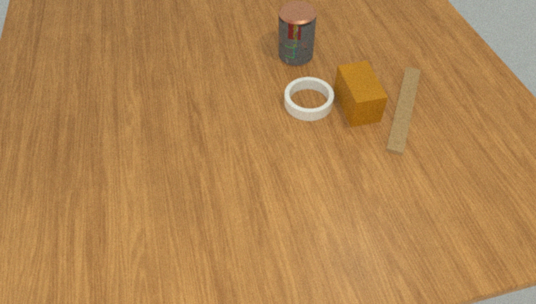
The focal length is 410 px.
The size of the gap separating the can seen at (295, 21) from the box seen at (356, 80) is 9.2 centimetres.
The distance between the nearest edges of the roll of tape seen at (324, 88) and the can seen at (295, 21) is 5.7 centimetres.
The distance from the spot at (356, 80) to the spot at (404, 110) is 11.3 centimetres.
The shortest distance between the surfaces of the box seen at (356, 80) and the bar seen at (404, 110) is 2.1 centimetres.
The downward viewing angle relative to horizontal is 53 deg.
